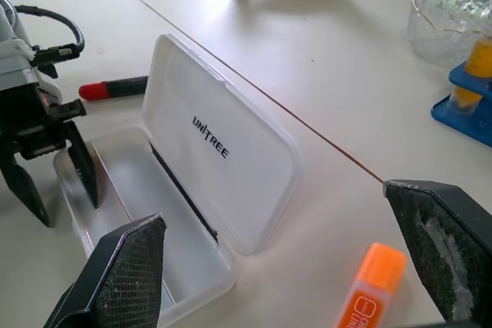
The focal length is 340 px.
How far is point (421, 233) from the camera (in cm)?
8.2
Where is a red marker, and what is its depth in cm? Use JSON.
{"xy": [129, 86], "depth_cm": 38.1}
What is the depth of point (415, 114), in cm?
39.4
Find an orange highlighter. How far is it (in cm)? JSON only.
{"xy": [372, 293], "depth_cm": 23.0}
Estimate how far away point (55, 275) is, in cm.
23.5
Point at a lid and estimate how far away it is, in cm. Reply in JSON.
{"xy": [236, 163], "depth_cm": 22.7}
